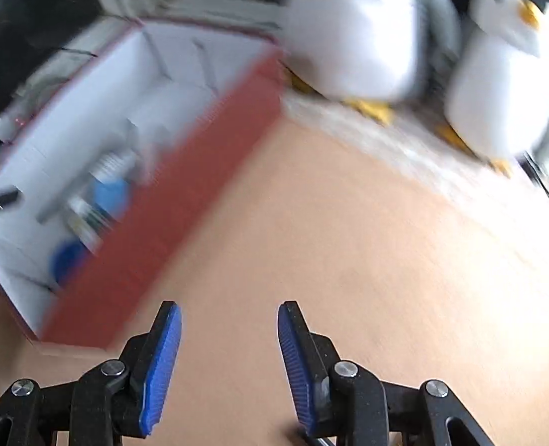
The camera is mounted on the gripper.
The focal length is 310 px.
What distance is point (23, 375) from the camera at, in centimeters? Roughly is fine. 22 centimeters
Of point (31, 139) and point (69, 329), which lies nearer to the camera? point (69, 329)
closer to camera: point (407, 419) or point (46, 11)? point (407, 419)
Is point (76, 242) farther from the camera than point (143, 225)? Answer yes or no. yes
